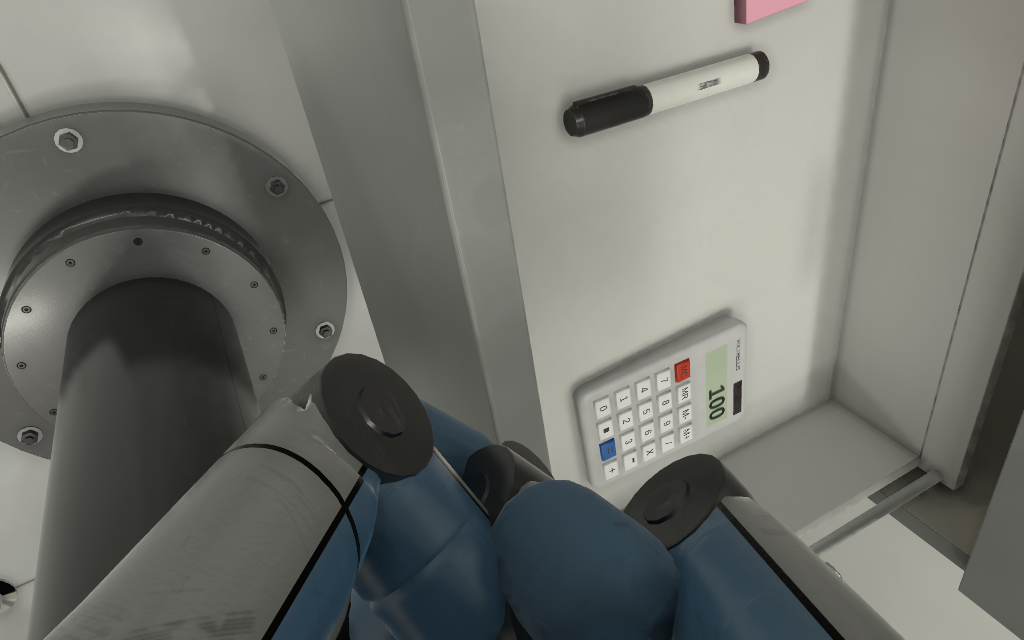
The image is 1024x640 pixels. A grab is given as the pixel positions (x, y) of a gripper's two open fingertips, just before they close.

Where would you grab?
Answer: [[663, 55], [664, 121]]

